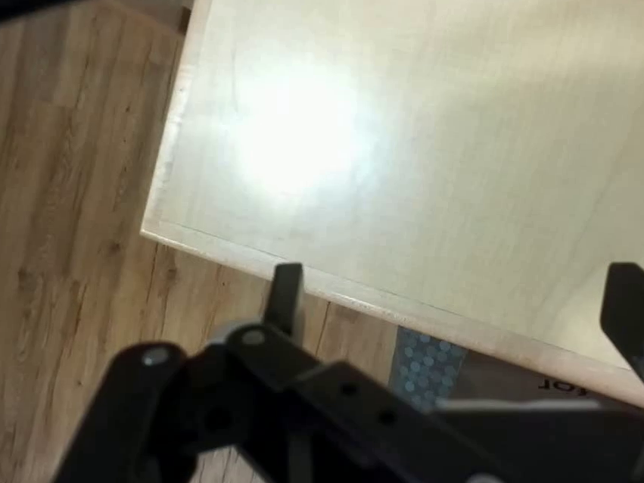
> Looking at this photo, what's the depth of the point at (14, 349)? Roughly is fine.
1.8 m.
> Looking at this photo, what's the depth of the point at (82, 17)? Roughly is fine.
1.7 m.
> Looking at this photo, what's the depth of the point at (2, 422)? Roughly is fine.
1.8 m.
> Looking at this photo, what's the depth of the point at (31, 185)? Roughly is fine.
1.8 m.
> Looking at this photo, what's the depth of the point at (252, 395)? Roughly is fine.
0.1 m.
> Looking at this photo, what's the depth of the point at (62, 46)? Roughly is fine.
1.7 m.
